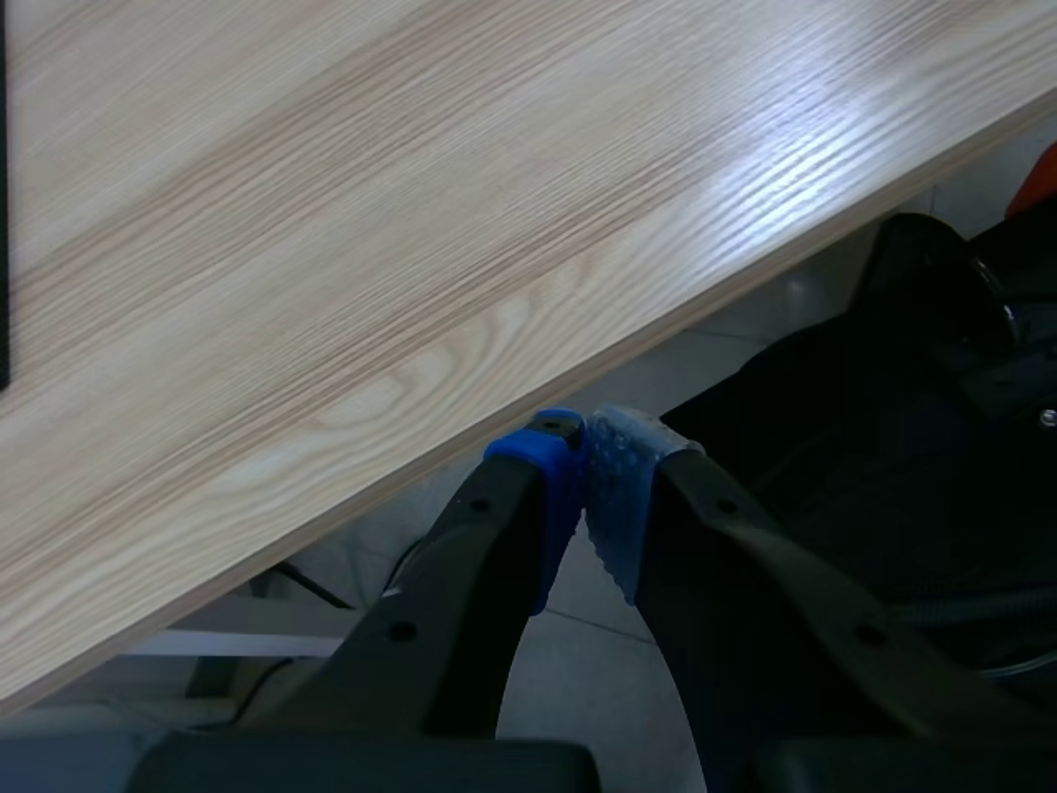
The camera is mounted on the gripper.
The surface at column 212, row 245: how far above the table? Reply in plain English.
The surface at column 212, row 245 is 0.000 m above the table.
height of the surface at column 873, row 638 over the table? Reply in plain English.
Measured up from the table, the surface at column 873, row 638 is at 0.113 m.
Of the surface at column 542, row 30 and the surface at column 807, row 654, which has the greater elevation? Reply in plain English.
Of the surface at column 542, row 30 and the surface at column 807, row 654, the surface at column 807, row 654 is higher.
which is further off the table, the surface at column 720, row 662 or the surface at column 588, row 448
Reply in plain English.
The one that's higher is the surface at column 720, row 662.
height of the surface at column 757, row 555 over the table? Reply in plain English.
The surface at column 757, row 555 is 0.108 m above the table.
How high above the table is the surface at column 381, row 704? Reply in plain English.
Relative to the table, the height of the surface at column 381, row 704 is 0.134 m.
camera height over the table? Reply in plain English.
The camera is 0.189 m above the table.
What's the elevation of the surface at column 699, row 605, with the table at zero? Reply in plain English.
Relative to the table, the height of the surface at column 699, row 605 is 0.096 m.
